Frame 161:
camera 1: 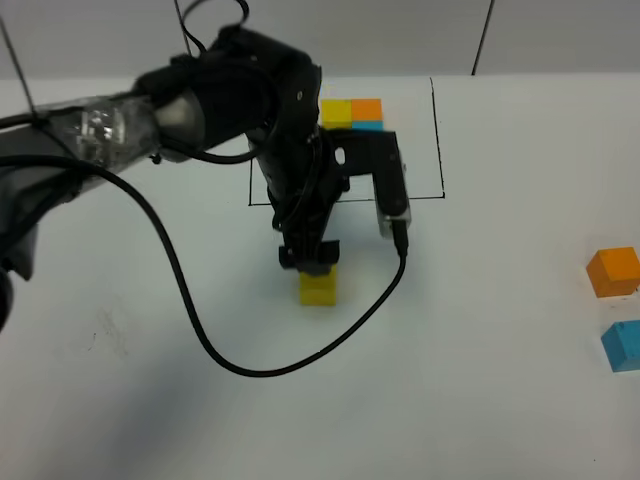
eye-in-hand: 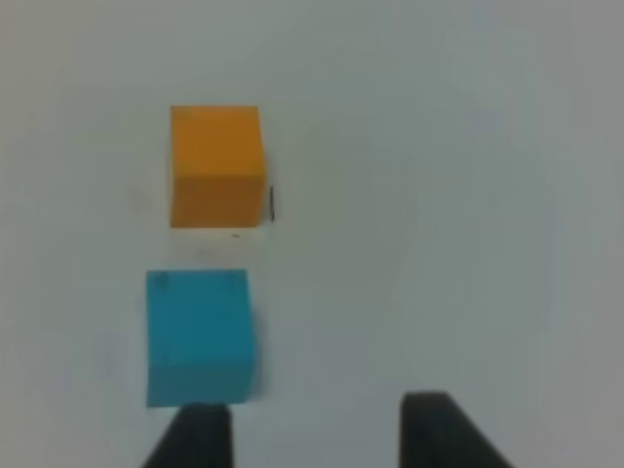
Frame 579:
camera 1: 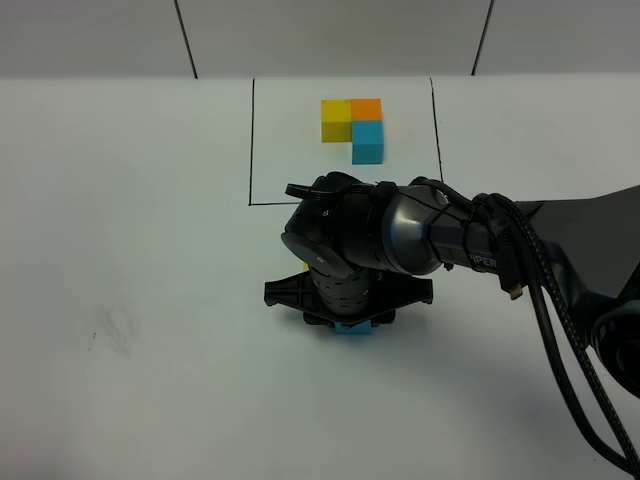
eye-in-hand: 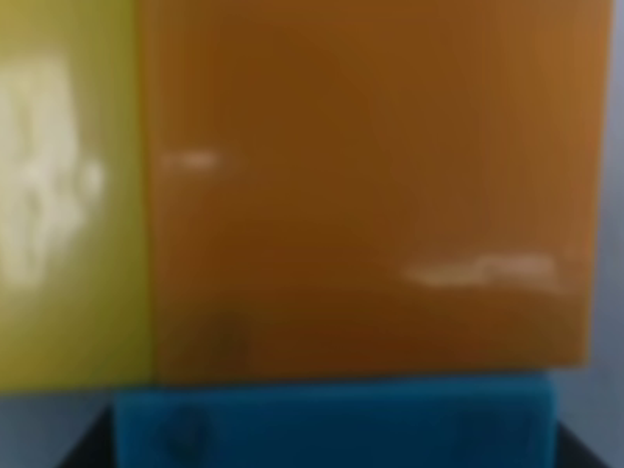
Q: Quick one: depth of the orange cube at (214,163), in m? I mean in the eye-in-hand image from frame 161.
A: 0.408 m.
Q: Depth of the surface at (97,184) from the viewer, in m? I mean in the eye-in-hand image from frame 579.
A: 0.098 m.
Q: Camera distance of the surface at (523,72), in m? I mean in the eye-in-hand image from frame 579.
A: 0.095 m.
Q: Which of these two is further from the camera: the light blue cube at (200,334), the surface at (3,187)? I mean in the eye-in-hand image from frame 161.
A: The surface at (3,187).
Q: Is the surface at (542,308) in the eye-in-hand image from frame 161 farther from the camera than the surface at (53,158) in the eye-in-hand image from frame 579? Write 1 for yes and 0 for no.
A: 1
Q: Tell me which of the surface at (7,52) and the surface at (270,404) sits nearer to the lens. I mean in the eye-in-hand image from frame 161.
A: The surface at (270,404).
